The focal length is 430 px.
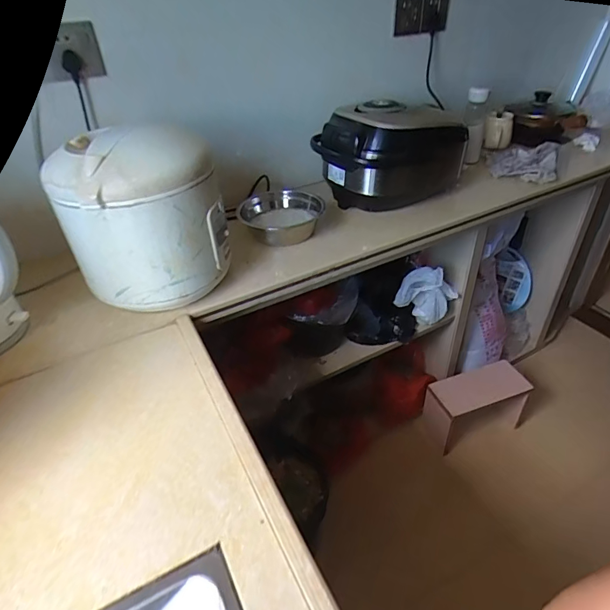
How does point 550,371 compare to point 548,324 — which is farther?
point 548,324

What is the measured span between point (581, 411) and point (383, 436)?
661 mm

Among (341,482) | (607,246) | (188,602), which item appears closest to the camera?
(188,602)

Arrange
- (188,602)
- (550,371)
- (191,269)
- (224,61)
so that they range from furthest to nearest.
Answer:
(550,371) > (224,61) > (191,269) > (188,602)

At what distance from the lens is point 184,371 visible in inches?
26.03

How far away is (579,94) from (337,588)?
154.7 centimetres

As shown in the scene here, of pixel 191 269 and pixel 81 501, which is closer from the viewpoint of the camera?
pixel 81 501

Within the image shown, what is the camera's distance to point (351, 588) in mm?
1177

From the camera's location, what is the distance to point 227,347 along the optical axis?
3.088ft

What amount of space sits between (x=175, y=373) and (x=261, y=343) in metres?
0.339

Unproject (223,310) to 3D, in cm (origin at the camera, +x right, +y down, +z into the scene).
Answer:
(-14.9, 1.0, 78.8)

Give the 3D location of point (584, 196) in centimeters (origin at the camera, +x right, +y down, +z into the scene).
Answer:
(86.6, -33.4, 132.7)

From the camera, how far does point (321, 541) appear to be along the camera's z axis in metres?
1.259

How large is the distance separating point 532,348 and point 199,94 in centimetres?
147.9

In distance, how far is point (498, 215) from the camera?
1.017m

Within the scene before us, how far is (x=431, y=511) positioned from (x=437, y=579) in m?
0.169

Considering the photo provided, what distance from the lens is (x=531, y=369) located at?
148.7cm

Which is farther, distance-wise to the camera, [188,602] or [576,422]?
[576,422]

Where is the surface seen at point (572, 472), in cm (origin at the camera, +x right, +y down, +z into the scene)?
(81.1, 50.8, 130.4)

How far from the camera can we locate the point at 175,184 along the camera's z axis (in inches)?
25.66

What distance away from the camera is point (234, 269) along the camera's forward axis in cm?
86.4

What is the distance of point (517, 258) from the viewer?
59.66 inches

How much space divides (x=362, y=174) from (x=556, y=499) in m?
1.116
